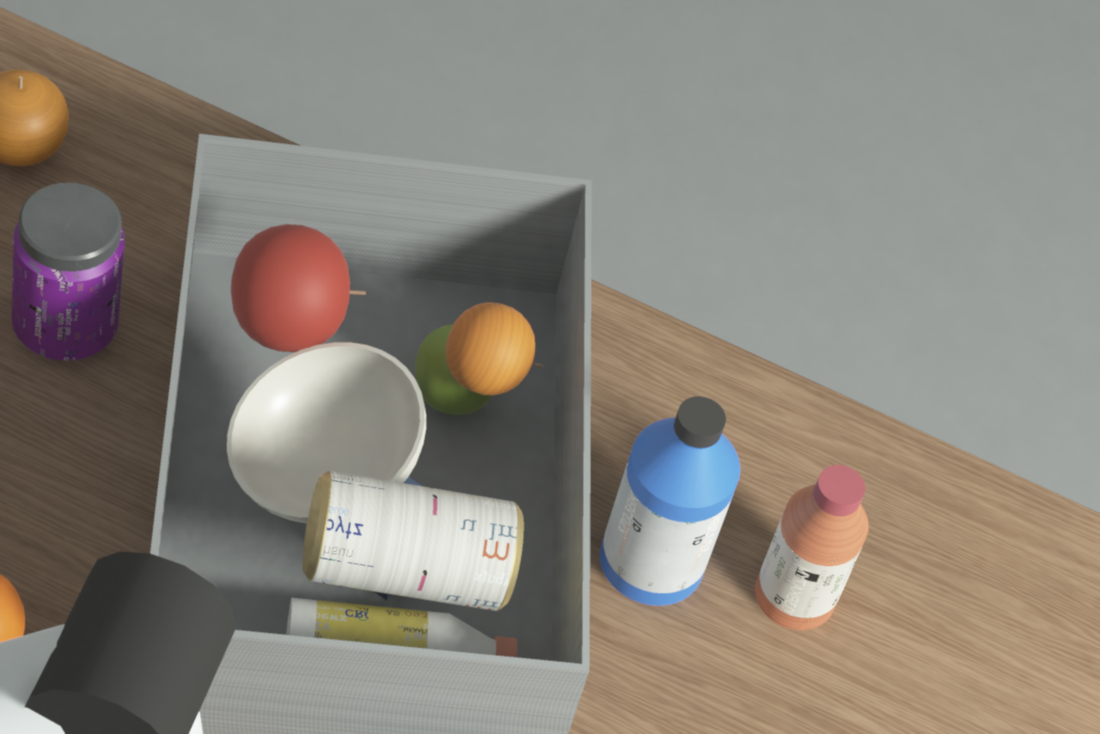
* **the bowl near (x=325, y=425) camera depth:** 1.83 metres
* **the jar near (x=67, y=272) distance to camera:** 1.83 metres
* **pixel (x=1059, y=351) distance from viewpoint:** 3.20 metres
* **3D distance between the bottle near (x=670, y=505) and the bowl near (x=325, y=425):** 0.23 metres
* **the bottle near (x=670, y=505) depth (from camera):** 1.78 metres
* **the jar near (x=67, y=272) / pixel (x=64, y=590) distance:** 0.20 metres
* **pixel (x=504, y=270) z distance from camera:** 1.99 metres
